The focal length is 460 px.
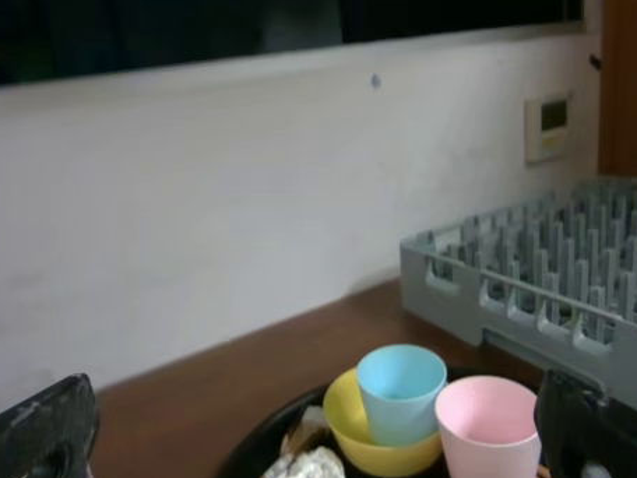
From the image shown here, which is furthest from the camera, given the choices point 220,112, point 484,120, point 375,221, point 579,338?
point 484,120

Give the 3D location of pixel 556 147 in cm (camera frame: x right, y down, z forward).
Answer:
(48.4, -18.6, 91.5)

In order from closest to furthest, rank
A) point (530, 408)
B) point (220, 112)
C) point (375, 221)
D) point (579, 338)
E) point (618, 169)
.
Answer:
1. point (530, 408)
2. point (579, 338)
3. point (220, 112)
4. point (375, 221)
5. point (618, 169)

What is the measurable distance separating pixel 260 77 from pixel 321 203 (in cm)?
20.5

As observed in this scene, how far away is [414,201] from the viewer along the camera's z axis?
78.9cm

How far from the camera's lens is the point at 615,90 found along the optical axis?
955 millimetres

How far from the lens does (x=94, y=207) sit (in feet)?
1.828

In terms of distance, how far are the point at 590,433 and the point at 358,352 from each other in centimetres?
53.3

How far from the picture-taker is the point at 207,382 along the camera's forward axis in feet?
1.905

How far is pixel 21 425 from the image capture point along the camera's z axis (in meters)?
0.072

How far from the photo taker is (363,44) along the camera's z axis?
0.704 metres

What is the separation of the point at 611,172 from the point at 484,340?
2.207 ft

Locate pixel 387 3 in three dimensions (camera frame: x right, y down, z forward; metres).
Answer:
(0.110, -0.376, 0.717)

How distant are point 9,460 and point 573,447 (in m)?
0.095

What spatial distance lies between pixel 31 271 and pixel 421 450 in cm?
47.8

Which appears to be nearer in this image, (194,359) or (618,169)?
(194,359)

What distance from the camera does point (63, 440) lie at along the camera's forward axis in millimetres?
83

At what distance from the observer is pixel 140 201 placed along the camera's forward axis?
581 mm

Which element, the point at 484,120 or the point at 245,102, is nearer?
the point at 245,102

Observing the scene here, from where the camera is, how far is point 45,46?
519mm

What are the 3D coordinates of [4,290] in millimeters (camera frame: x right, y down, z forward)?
(-368, 60, 530)

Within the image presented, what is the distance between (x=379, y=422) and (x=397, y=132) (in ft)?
1.628

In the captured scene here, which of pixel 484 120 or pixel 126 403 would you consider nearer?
pixel 126 403
